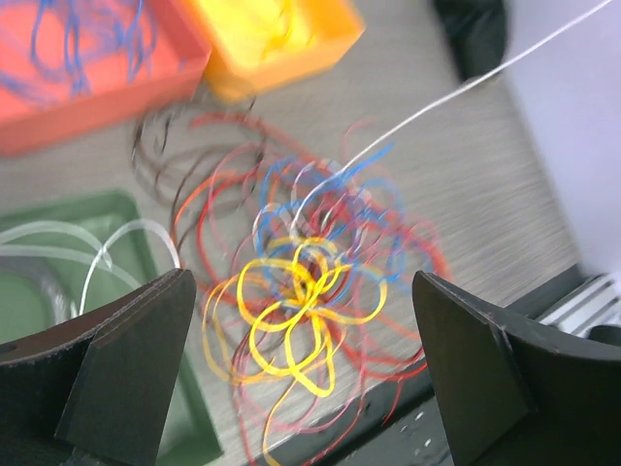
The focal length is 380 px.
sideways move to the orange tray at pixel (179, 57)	Left by 0.121 m
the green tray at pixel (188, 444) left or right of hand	Left
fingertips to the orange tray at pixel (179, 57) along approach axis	0.284 m
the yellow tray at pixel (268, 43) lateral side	Left
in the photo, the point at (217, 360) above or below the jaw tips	Below
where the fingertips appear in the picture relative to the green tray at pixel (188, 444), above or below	Above
